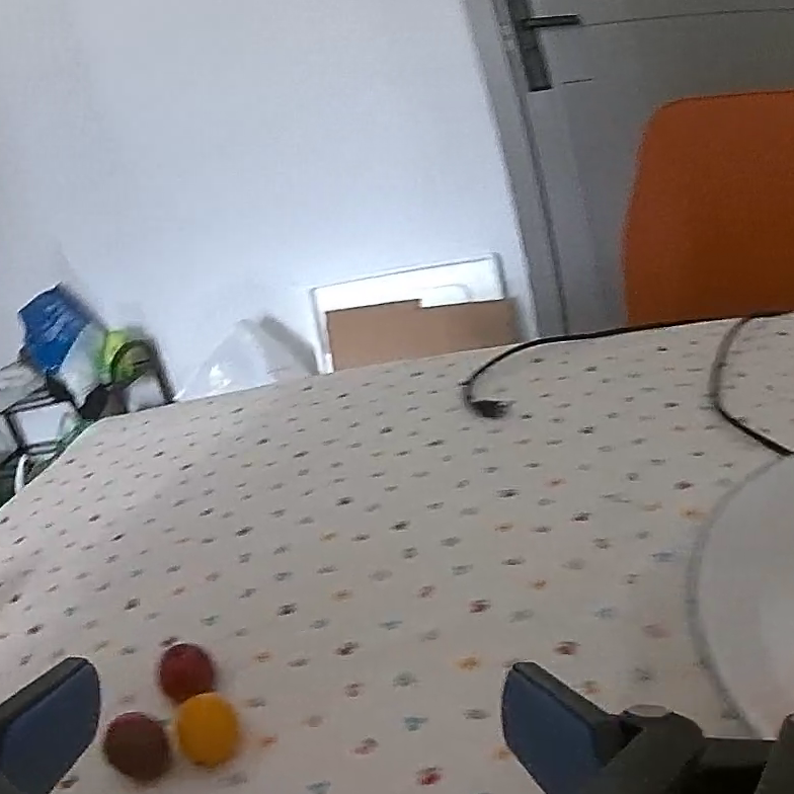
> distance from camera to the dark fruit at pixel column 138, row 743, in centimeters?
Roughly 26.3 cm.
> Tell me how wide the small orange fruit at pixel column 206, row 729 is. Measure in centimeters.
2.8 cm wide.
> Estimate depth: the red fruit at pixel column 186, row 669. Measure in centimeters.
The camera is 29.7 cm from the red fruit at pixel column 186, row 669.
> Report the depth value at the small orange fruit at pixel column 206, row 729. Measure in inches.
I'd estimate 10.3 in.
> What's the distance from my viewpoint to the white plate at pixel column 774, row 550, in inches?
Close to 9.4 in.
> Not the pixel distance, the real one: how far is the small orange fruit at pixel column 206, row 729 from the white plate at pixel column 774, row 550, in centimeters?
Around 21.8 cm.
